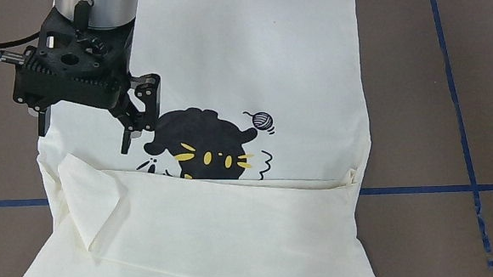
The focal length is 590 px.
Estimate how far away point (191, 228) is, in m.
0.809
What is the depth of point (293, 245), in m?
0.797
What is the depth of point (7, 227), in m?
0.805
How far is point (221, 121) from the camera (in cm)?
87.6
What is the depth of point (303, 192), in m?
0.824
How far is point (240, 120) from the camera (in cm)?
87.9
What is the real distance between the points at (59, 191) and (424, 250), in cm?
51.3
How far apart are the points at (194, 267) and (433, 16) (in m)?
0.566
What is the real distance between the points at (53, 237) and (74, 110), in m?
0.193
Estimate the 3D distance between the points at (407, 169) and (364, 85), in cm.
14.7
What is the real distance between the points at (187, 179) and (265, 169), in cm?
11.4
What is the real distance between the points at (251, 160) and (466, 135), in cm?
33.1
